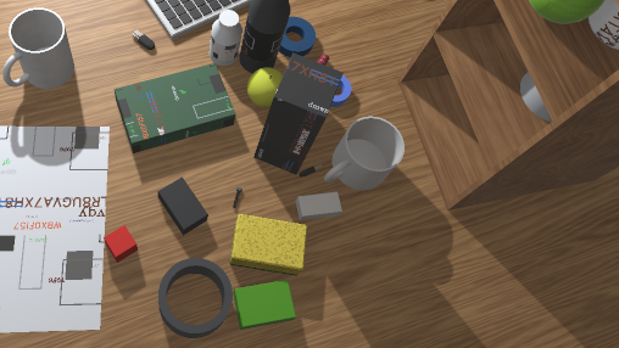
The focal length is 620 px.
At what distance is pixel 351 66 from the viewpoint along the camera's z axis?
103.5cm

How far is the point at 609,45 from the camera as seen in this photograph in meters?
0.754

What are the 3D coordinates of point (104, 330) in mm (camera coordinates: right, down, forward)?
(-270, 206, 798)

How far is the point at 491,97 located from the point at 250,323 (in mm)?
449

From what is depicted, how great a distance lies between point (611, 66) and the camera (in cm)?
75.0

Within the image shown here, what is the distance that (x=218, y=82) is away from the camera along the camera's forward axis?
0.928m

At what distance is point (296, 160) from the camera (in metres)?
0.894

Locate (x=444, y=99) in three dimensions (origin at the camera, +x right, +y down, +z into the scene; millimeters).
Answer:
(219, -124, 1037)

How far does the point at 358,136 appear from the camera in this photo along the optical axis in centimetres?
97.3

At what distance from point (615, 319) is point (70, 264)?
782 millimetres

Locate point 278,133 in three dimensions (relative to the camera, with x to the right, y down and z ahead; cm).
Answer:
(-4.3, -5.6, 84.0)

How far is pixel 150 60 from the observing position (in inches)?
37.77

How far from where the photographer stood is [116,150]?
892mm

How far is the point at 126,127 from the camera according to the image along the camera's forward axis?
0.875 m
